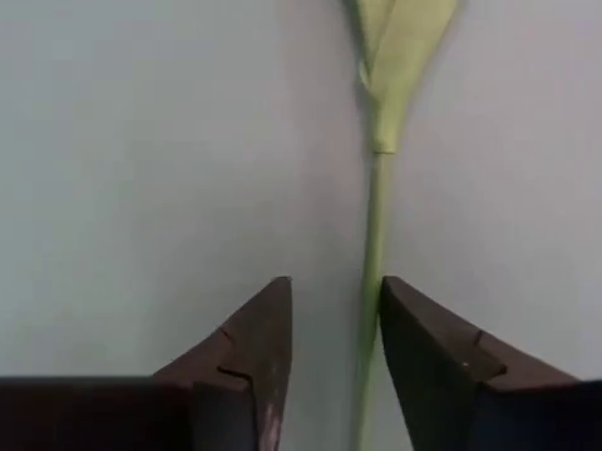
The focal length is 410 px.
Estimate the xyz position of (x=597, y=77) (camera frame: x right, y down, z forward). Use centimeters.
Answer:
(8.0, -4.0, 10.8)

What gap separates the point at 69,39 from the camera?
12.2cm

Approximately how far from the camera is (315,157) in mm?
113

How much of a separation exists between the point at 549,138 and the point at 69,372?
0.15m

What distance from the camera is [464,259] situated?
0.11 m

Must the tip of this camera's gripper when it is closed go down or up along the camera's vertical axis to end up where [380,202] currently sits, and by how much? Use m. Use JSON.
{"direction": "up", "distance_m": 0.025}

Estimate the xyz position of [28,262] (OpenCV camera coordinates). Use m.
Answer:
(-0.080, 0.011, 0.118)

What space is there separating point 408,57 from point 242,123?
0.05 metres

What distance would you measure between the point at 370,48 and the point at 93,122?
0.08 m

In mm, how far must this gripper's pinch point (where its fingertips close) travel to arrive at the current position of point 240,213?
36

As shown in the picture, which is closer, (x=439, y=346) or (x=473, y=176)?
(x=439, y=346)

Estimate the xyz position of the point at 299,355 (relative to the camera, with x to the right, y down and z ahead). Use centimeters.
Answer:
(0.0, 3.5, 10.9)

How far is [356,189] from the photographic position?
0.11 m

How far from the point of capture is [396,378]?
3.61 inches

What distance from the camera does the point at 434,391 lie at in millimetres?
73

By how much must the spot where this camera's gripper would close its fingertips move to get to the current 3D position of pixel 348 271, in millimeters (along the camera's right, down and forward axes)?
(2, -7, 1)

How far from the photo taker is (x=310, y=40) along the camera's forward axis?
0.382 ft

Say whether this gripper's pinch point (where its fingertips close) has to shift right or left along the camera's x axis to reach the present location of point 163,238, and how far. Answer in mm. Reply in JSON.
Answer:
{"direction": "left", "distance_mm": 49}

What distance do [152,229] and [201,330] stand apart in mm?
32

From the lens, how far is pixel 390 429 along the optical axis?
10.4 centimetres

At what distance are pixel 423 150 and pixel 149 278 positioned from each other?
0.276ft

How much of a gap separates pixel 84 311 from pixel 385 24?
0.378 ft

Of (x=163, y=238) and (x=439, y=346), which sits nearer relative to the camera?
(x=439, y=346)

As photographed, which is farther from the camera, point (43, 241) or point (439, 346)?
point (43, 241)

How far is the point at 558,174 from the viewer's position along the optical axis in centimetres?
10.7
